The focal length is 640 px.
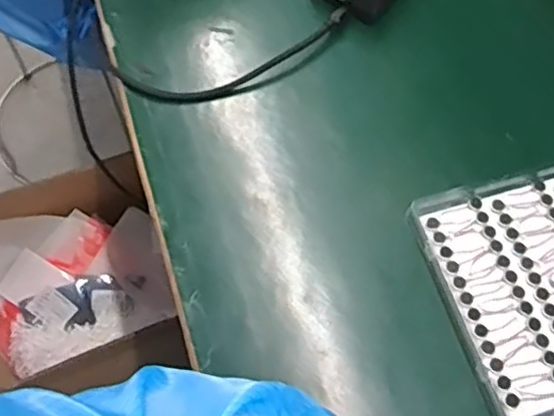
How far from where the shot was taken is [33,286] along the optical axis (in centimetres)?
96.9

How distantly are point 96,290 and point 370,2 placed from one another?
645 mm

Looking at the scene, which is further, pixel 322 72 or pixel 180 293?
pixel 322 72

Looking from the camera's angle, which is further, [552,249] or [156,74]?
[156,74]

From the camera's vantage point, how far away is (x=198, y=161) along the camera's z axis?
0.494 meters

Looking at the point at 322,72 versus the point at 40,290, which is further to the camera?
the point at 40,290

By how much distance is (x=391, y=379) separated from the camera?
0.760 metres

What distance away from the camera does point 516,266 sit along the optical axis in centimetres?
43.8

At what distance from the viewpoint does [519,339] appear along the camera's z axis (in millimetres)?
412

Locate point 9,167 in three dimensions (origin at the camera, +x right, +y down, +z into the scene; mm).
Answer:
(-528, -77, 1315)

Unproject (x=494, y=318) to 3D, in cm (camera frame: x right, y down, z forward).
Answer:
(14.5, 7.4, 41.9)

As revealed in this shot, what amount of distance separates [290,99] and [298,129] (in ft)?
0.135

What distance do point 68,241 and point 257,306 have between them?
2.053 ft

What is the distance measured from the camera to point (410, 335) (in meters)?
0.767

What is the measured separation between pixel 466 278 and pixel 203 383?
19.1 centimetres

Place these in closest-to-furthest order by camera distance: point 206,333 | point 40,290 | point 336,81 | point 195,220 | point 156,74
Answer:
point 206,333 → point 195,220 → point 156,74 → point 336,81 → point 40,290

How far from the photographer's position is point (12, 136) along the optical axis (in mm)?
1411

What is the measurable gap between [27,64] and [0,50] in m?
0.071

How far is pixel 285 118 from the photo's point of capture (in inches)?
34.61

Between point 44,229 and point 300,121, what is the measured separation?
0.465 m

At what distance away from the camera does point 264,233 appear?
0.467 meters

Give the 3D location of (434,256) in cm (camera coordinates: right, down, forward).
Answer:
(10.8, 3.3, 43.7)

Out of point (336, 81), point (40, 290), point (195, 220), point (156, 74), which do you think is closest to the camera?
point (195, 220)
